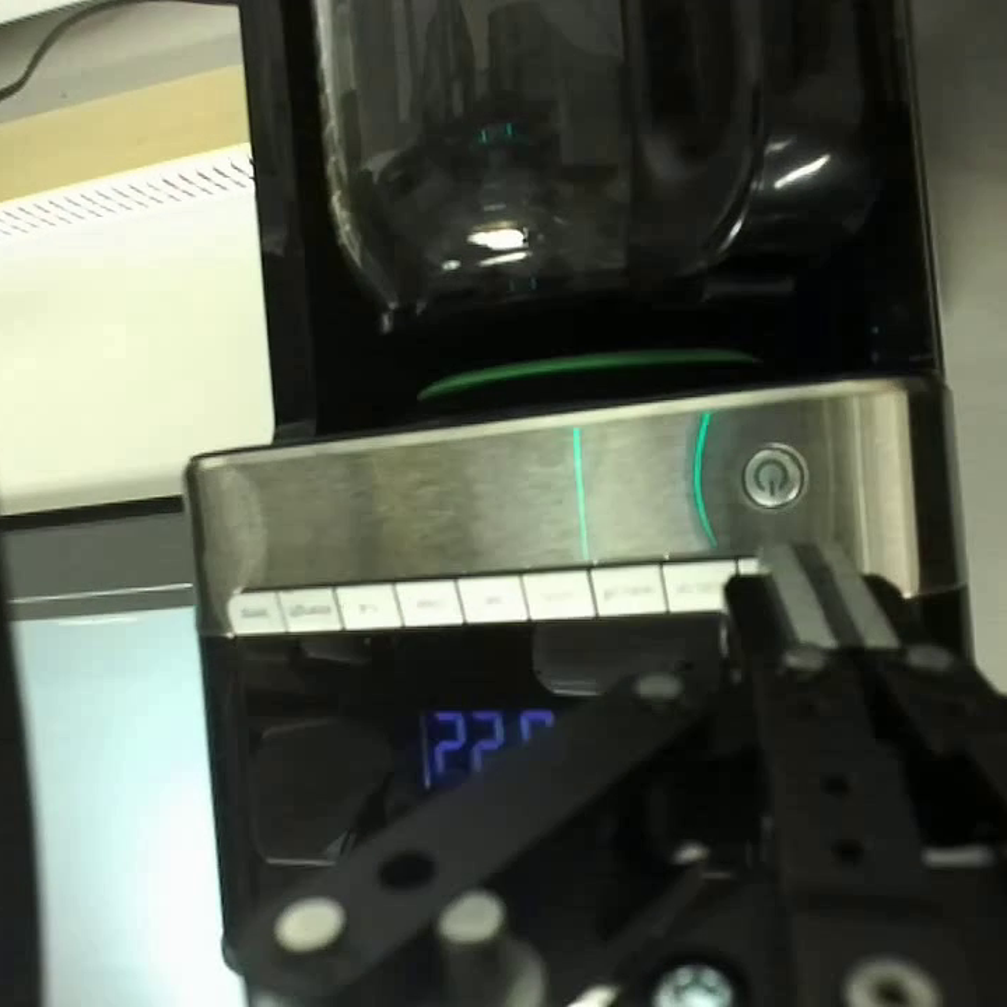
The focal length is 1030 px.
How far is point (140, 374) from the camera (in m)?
0.747
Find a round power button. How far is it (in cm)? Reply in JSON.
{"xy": [776, 466], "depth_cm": 21.1}
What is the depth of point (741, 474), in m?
0.213
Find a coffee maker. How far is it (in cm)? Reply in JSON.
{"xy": [596, 221], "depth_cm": 25.4}
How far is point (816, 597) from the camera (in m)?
0.152
